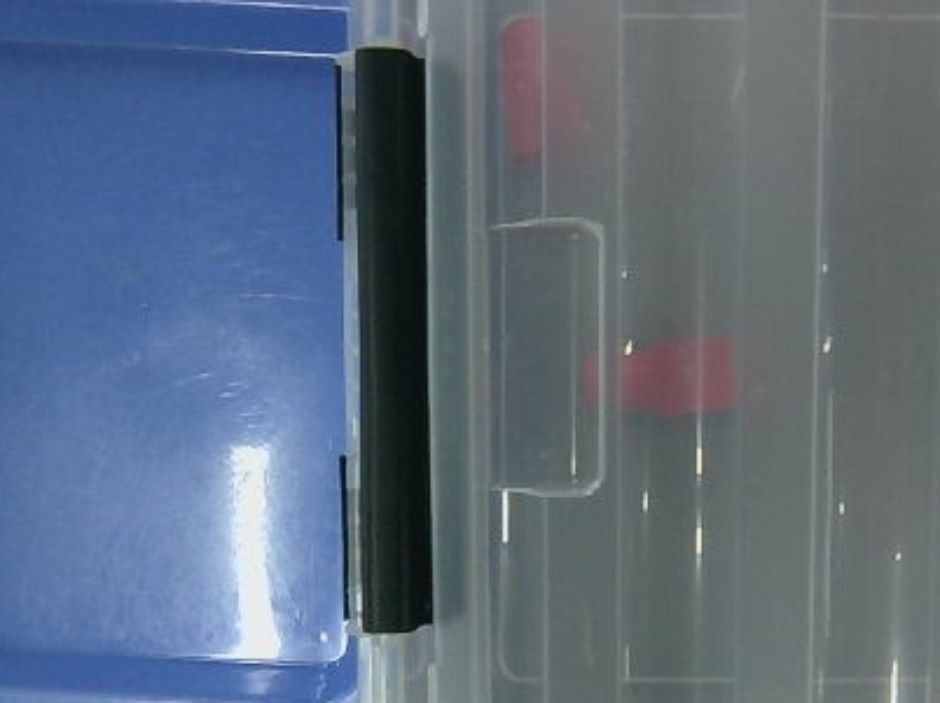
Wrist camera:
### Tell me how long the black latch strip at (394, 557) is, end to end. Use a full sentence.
End to end, the black latch strip at (394, 557) spans about 175 millimetres.

